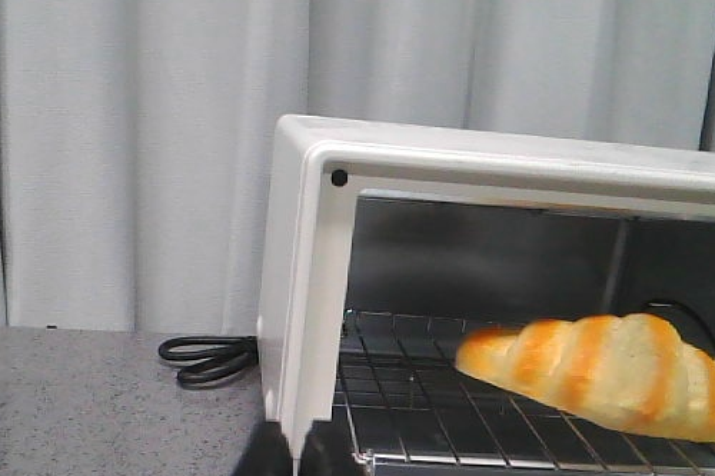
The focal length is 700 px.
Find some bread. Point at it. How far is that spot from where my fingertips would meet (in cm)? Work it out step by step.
Where the fingertips would meet: at (295, 472), depth ≈ 11.6 cm
Bread: at (622, 372), depth ≈ 35.2 cm
Ahead = object depth - fingertip depth = 35.2 - 11.6 = 23.6 cm
Right of the fingertips ≈ 16.1 cm
Down from the fingertips ≈ 1.7 cm
Straight-line distance = sqrt(ahead^2 + right^2 + down^2) = sqrt(23.6^2 + 16.1^2 + 1.7^2) = 28.6 cm
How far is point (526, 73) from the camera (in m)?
0.57
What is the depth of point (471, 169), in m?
0.32
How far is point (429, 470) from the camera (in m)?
0.38
